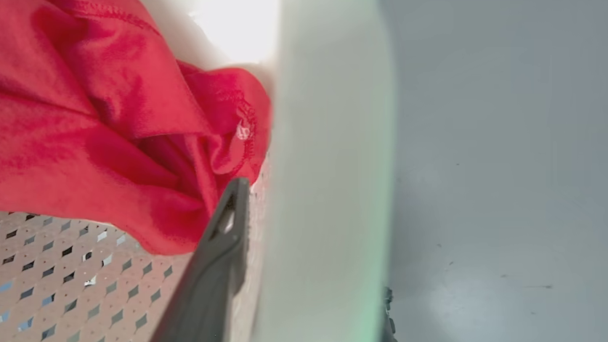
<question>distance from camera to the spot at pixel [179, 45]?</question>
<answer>20.9 cm.</answer>
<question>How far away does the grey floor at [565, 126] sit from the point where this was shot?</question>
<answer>45.7 cm.</answer>
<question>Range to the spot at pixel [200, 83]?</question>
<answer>19.2 cm.</answer>
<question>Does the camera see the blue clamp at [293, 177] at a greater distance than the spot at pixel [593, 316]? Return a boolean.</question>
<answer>No blue clamp visible.</answer>
